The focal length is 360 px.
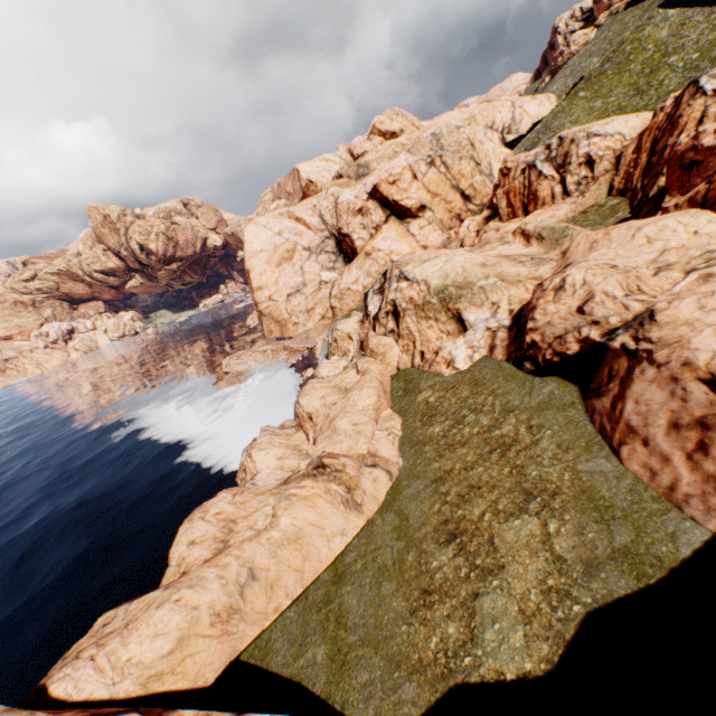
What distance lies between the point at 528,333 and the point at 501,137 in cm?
6782

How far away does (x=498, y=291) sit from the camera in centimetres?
2234

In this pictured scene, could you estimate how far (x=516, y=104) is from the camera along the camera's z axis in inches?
2751

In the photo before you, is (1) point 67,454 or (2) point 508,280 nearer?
(2) point 508,280

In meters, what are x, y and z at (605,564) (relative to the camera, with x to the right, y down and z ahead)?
(6.55, 5.45, 9.46)

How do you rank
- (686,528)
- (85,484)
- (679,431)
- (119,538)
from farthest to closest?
(85,484) > (119,538) > (679,431) > (686,528)

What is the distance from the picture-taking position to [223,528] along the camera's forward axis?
48.1 ft

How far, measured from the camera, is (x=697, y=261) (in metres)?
13.8

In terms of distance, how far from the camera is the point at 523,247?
31719 mm

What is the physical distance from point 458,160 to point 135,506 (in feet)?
204

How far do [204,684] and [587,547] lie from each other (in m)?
11.4

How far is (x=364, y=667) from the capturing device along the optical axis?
10.5 m

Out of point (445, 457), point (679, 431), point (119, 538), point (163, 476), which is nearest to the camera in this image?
point (679, 431)

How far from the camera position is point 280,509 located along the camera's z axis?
13727mm

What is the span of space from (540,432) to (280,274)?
57.9m

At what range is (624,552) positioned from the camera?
9477 mm

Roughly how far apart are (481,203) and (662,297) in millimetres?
53540

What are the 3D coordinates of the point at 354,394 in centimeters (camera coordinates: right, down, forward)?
(-24, 224, 2209)

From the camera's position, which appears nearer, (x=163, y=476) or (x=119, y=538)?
(x=119, y=538)

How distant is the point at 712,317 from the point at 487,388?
359 inches

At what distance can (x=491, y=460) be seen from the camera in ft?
48.4

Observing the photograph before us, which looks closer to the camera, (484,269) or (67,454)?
(484,269)

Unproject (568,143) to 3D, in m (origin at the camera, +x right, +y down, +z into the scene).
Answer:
(22.99, -23.36, 39.03)
